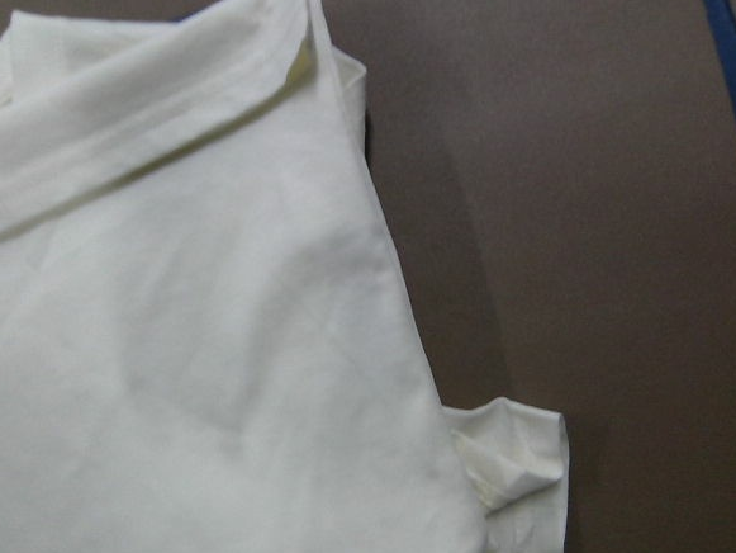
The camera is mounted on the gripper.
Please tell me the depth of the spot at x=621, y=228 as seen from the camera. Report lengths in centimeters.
20.7 centimetres.

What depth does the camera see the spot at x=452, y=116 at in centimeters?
21.9 centimetres.

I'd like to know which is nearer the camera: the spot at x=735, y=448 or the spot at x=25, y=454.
The spot at x=735, y=448.

